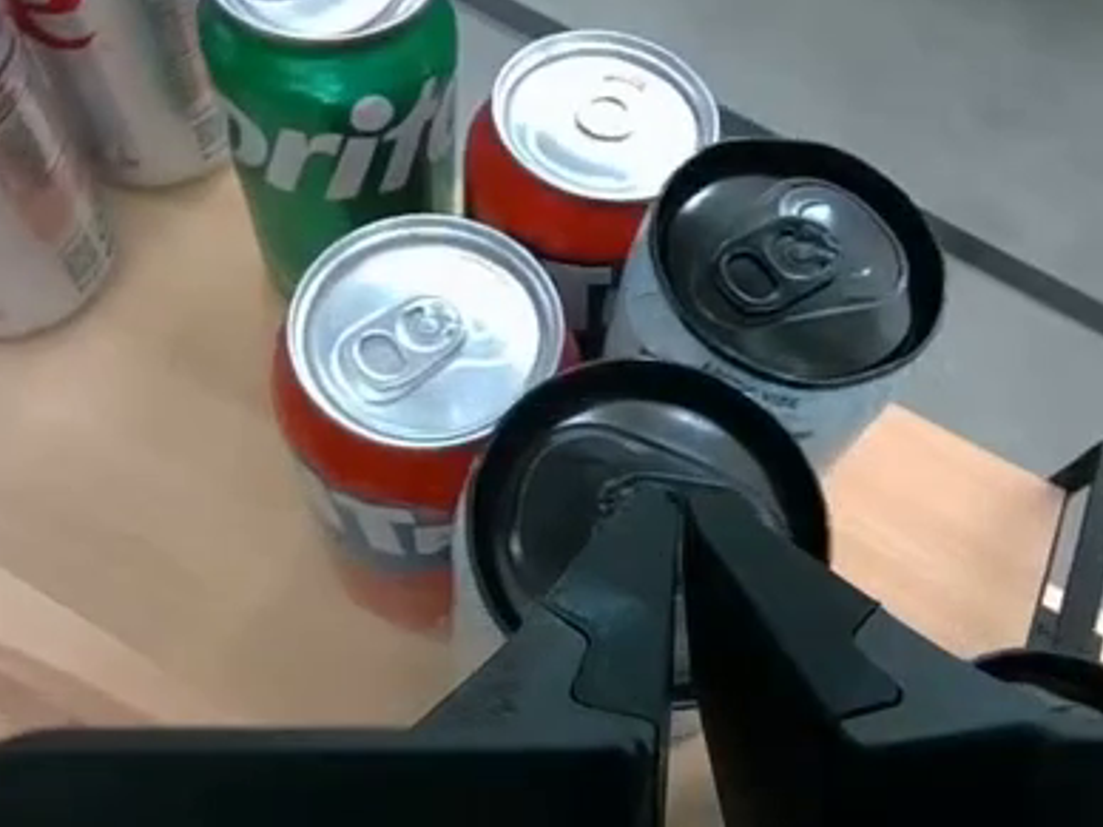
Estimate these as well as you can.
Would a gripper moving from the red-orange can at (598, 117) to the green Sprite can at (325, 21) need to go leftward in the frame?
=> Yes.
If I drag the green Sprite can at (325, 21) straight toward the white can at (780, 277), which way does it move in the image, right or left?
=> Right.
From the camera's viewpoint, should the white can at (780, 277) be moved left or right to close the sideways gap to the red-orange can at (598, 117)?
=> Left.
